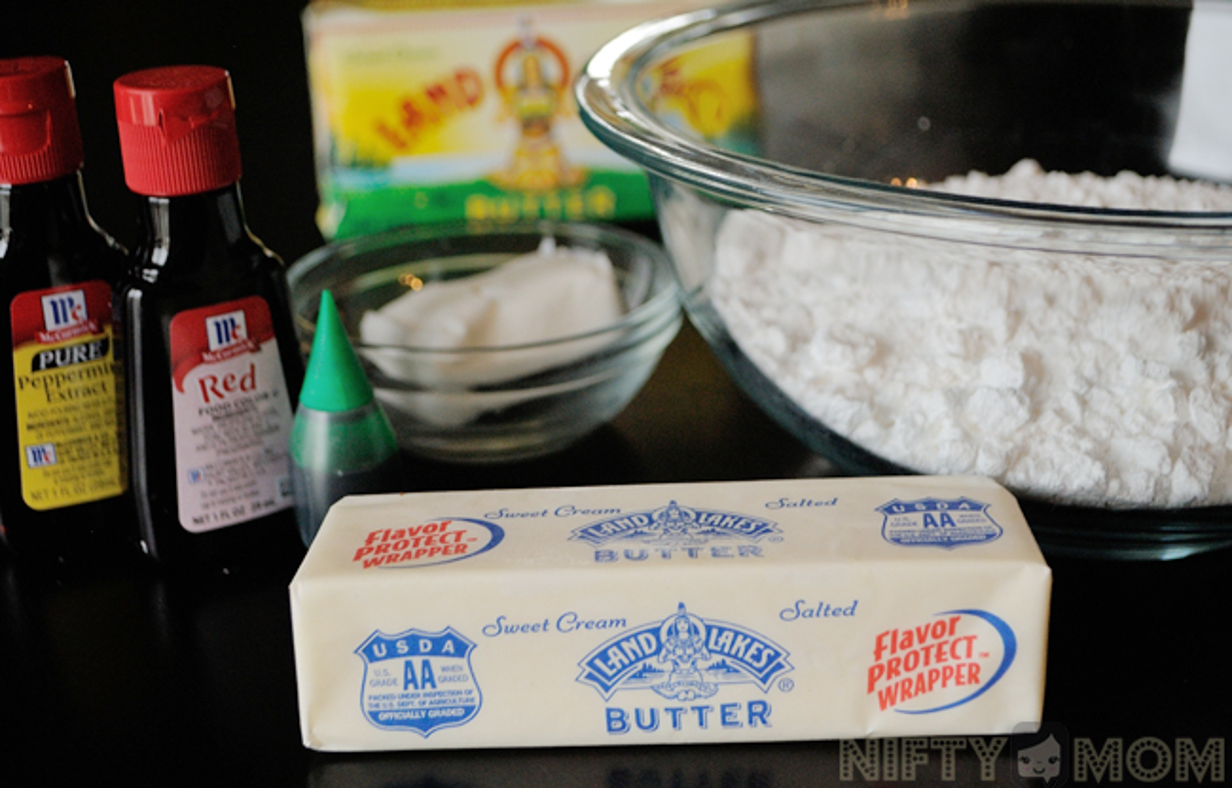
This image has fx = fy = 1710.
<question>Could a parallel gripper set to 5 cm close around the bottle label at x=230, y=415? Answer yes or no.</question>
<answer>Yes.</answer>
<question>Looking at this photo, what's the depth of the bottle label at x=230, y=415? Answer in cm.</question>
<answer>Depth: 34.3 cm.</answer>
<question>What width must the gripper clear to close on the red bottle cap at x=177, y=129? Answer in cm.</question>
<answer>I'd say 2.4 cm.</answer>
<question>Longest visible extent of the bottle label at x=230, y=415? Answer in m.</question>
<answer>Roughly 0.044 m at its longest.</answer>
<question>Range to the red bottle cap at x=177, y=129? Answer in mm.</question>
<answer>Somewhere near 317 mm.</answer>
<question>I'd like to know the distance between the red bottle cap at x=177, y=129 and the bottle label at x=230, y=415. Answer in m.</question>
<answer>Roughly 0.060 m.</answer>
